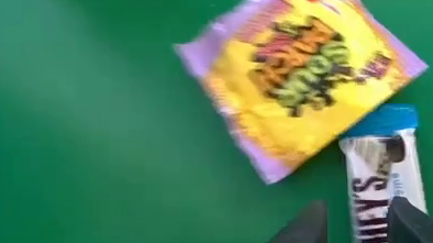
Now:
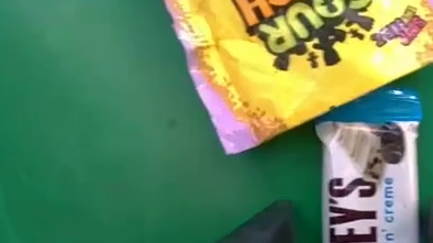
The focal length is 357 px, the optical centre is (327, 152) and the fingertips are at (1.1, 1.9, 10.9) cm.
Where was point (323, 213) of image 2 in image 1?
[350, 206]
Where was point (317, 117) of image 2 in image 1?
[329, 142]
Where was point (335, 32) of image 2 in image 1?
[326, 82]
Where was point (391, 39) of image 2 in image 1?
[368, 77]
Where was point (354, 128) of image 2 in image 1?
[365, 139]
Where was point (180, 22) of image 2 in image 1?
[217, 100]
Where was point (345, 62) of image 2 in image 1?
[339, 101]
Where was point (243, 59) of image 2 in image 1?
[267, 116]
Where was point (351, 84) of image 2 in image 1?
[346, 115]
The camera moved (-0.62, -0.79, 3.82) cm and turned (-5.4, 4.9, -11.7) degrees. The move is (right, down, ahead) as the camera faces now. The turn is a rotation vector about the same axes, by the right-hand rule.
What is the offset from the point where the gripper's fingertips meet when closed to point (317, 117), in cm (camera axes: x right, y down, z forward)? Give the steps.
In image 1: (329, 142)
Lens distortion: small
Corrected for the turn = (329, 142) rotated by (5.4, -4.9, 11.7) degrees = (304, 106)
Disparity in x = 304 - 317 = -13 px
Pixels from centre = 304 - 327 = -23 px
Depth = (focal length × move right - pixels from centre × move ahead) / disparity = (357 × (-0.62) - (-23) × 3.82) / (-13) = (-221.34 - (-87.86)) / (-13) = -133.48 / (-13) = 10.3 cm
Right of the camera = (x - centre x) × depth / focal length = (317 - 327) × 10.3 / 357 = -0.3 cm
Down from the camera = (y - centre y) × depth / focal length = (117 - 152) × 10.3 / 357 = -1.0 cm
Offset = (right, down, depth) - fingertips = (-0.3, -1.0, 10.3) - (1.1, 1.9, 10.9) = (-1.4, -2.9, -0.6) cm
Would closing now pinch that exact spot? no
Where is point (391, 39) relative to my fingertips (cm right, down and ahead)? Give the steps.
In image 1: (368, 77)
Lens distortion: small
Corrected for the turn = (368, 77) rotated by (5.4, -4.9, 11.7) degrees = (356, 49)
Disparity in x = 356 - 391 = -35 px
Pixels from centre = 356 - 327 = 29 px
Depth = (focal length × move right - pixels from centre × move ahead) / disparity = (357 × (-0.62) - 29 × 3.82) / (-35) = (-221.34 - 110.78) / (-35) = -332.12 / (-35) = 9.5 cm
Right of the camera = (x - centre x) × depth / focal length = (391 - 327) × 9.5 / 357 = 1.7 cm
Down from the camera = (y - centre y) × depth / focal length = (39 - 152) × 9.5 / 357 = -3.0 cm
Offset = (right, down, depth) - fingertips = (1.7, -3.0, 9.5) - (1.1, 1.9, 10.9) = (0.6, -4.9, -1.4) cm
Would closing now pinch that exact spot? no
